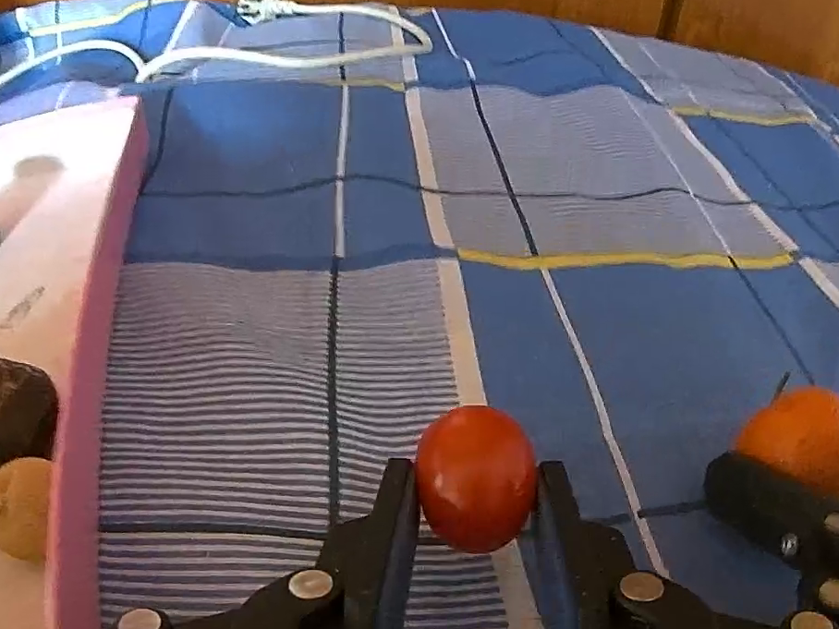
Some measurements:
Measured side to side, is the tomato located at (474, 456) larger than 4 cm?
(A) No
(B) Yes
(A) No
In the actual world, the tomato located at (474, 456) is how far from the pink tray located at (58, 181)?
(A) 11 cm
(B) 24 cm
(B) 24 cm
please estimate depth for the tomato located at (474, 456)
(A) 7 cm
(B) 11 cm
(B) 11 cm
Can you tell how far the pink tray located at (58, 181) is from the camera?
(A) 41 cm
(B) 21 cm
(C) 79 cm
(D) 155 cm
(B) 21 cm
